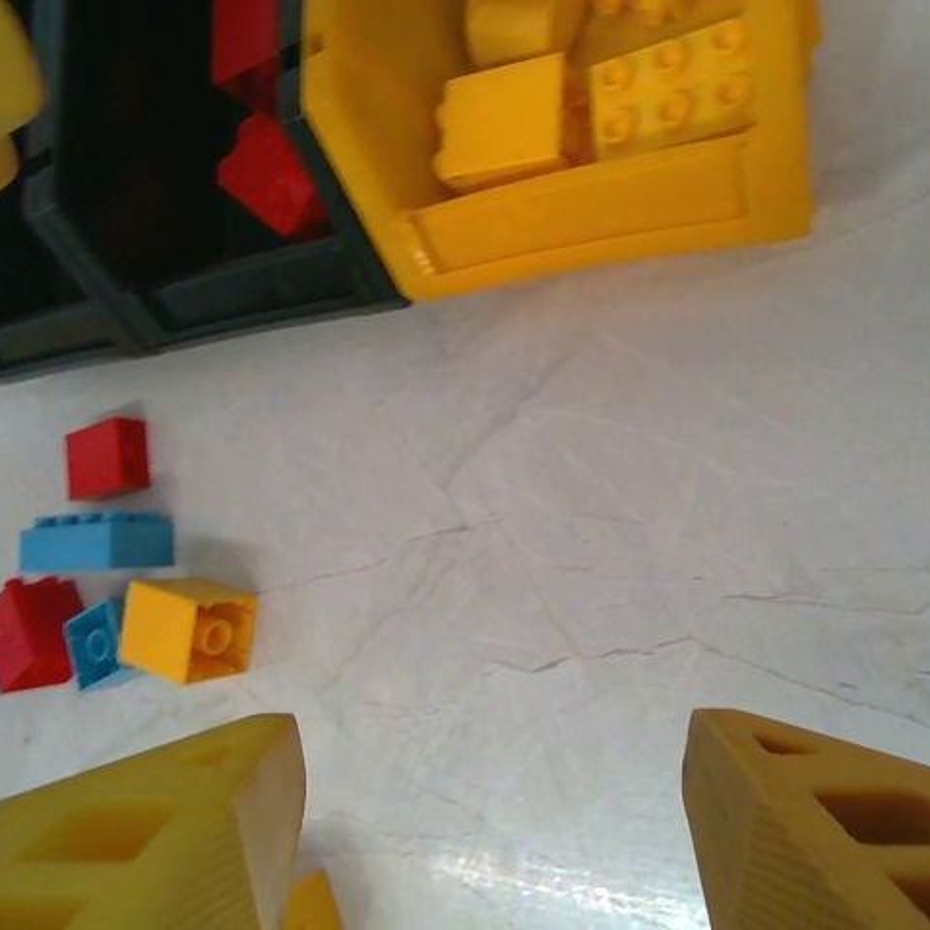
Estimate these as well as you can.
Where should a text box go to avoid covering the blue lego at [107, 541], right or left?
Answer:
Right
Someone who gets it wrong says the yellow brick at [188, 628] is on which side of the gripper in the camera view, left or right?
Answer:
Right
